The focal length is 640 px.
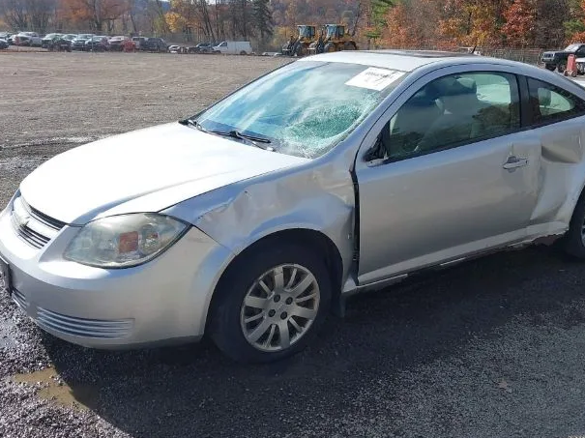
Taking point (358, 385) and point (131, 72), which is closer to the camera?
point (358, 385)

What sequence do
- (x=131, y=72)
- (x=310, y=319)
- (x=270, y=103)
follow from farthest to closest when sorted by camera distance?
(x=131, y=72) → (x=270, y=103) → (x=310, y=319)

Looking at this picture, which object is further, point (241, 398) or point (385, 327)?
point (385, 327)

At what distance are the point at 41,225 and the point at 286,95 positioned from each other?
1.80 metres

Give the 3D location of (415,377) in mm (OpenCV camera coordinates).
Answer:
(670, 864, 3484)

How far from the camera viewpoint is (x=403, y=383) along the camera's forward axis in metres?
3.43

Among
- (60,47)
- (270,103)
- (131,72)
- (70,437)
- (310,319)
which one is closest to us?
(70,437)

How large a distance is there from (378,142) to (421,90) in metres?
0.52

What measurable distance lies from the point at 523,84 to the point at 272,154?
2.02m

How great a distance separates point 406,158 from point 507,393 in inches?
56.7

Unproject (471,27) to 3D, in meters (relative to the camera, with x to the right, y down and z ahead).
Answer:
(13.90, -14.88, 49.12)

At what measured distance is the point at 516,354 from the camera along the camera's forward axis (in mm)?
3736

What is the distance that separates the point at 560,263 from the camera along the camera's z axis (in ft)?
16.9

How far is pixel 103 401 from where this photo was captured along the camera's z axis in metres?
3.27

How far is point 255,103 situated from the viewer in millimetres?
4475

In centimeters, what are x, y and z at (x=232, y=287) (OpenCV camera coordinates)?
(-30, 35, 329)

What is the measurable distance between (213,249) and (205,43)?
79.1 metres

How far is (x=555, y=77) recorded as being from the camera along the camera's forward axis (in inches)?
187

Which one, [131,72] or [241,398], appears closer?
[241,398]

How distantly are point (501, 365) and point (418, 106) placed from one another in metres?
1.63

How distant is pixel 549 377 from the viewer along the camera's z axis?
349 centimetres

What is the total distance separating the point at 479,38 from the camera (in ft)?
157

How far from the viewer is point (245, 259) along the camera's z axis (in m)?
3.32
